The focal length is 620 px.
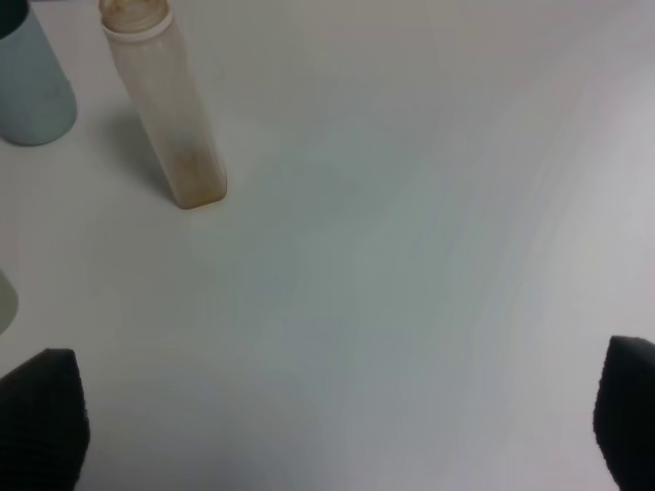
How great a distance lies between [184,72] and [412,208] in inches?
6.68

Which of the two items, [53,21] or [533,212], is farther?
[53,21]

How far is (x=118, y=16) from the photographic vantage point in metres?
0.325

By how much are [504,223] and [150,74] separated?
23.7 cm

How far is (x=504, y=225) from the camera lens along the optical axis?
0.411 meters

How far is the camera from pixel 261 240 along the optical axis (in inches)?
16.16

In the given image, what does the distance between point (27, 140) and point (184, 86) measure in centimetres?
18.9

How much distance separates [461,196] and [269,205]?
0.131m

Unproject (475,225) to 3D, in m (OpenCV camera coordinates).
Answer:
(0.096, -0.014, 0.412)

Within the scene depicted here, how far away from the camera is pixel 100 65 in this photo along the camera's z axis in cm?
54.2

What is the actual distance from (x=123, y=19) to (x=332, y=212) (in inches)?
6.82

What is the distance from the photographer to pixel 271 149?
1.514 ft

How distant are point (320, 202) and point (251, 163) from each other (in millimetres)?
64

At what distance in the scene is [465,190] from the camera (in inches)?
16.94

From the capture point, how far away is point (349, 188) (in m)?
0.435

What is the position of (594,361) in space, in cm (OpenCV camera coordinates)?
(14.8, 6.4, 35.1)

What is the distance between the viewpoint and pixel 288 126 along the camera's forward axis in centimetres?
47.6

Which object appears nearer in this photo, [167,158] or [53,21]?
[167,158]

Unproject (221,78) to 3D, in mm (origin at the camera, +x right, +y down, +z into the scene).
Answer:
(-89, -138, 514)

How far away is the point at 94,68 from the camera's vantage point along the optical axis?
540mm
